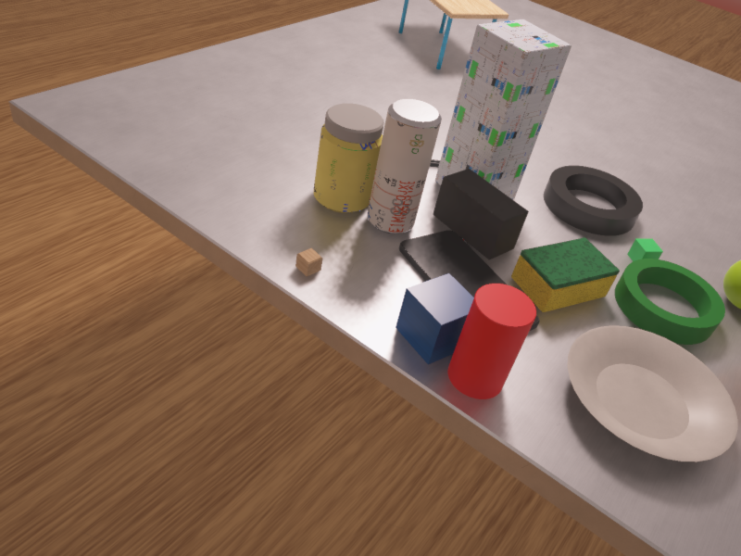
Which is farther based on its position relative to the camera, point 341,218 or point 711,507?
point 341,218

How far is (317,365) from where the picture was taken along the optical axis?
55.13 inches

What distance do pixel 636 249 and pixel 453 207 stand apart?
21.3 centimetres

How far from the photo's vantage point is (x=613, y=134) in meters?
0.97

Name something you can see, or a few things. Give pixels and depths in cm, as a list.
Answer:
- block (308, 262): 60.9 cm
- plate (652, 393): 57.4 cm

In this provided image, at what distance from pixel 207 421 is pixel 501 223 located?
813 mm

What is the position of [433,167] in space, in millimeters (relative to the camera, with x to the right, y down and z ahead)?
(80, -139, 815)

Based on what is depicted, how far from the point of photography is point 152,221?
1670mm

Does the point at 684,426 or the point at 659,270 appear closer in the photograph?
the point at 684,426

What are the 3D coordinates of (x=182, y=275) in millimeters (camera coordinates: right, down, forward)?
(-448, -6, 1540)

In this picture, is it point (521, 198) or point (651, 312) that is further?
point (521, 198)

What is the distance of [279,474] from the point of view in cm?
118.9

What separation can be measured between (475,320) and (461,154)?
296mm

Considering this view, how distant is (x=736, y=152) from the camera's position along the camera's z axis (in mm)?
1001

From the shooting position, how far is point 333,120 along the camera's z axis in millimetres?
649

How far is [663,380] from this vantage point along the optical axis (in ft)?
1.93

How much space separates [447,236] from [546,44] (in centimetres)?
21.6

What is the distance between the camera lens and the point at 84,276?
148.5 centimetres
